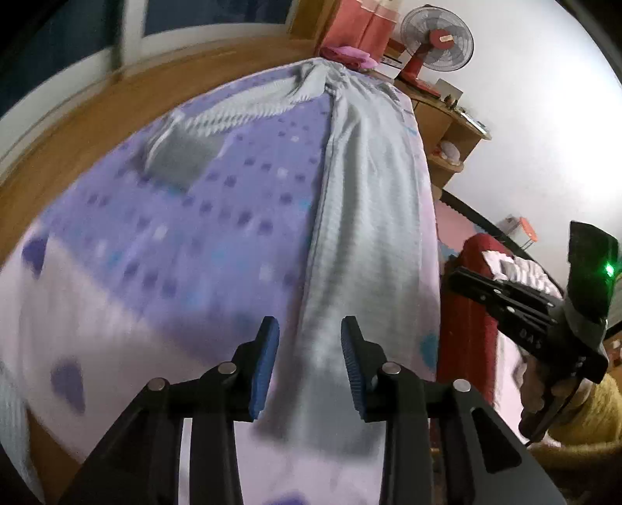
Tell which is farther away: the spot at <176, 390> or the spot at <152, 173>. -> The spot at <152, 173>
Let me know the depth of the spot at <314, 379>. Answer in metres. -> Roughly 0.149m
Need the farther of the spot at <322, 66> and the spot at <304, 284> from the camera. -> The spot at <322, 66>
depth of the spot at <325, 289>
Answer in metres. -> Roughly 0.188m
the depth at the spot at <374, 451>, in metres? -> Roughly 0.130m
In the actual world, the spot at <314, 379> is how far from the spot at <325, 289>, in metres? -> Roughly 0.070m
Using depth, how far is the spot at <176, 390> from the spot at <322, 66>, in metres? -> Roughly 0.720m
